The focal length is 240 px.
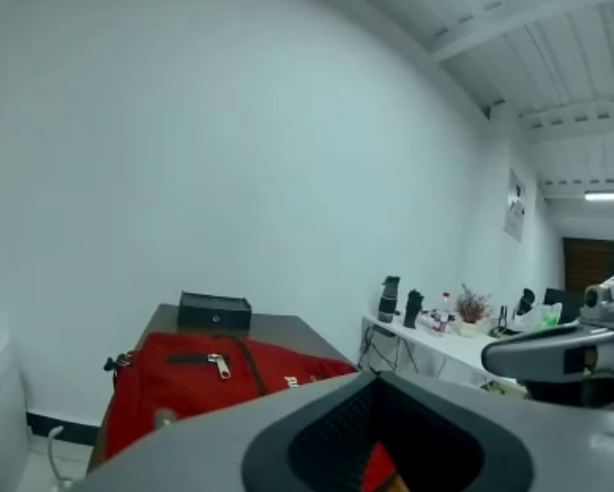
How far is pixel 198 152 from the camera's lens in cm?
92.2

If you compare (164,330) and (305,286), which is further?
(305,286)

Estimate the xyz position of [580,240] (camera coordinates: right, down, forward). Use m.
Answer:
(4.672, -0.195, 2.463)

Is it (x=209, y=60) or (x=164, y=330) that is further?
(x=209, y=60)

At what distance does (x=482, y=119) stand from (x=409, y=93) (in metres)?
1.041

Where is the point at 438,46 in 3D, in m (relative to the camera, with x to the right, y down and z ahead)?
(0.892, -1.566, 1.346)

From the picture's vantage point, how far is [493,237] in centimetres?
151.3

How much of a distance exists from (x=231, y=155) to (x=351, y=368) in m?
0.901

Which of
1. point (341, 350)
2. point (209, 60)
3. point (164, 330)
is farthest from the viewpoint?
point (341, 350)

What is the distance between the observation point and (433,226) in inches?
57.02

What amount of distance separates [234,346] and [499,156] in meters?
2.352

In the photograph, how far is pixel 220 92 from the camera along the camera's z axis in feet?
3.050

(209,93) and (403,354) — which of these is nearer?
(209,93)

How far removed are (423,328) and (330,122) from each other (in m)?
1.160

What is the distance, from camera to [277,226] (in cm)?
105.6

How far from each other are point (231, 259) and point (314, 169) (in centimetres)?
54.7

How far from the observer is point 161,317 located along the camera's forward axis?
760 mm

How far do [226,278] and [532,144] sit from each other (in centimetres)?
308.3

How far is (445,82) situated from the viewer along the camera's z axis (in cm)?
148.3

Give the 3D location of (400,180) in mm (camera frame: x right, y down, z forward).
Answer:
(537, -399, 1314)

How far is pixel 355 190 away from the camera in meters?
1.200

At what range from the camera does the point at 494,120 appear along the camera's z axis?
1670mm

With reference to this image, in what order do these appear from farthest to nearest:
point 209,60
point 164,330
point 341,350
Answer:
point 341,350 → point 209,60 → point 164,330
